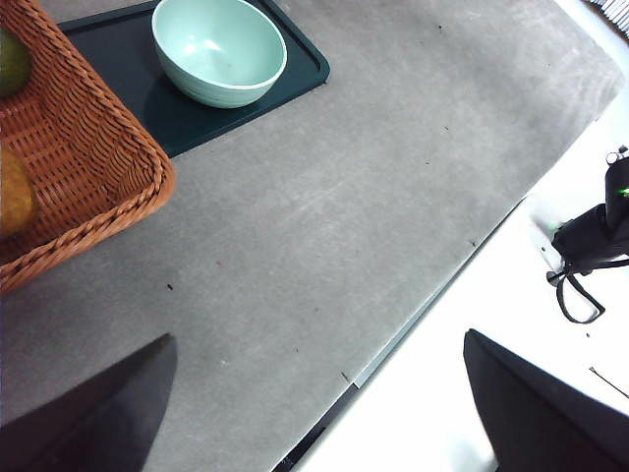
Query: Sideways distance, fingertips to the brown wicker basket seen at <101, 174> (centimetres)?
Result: Left 17.5 cm
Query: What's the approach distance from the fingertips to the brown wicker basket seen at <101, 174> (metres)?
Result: 0.243 m
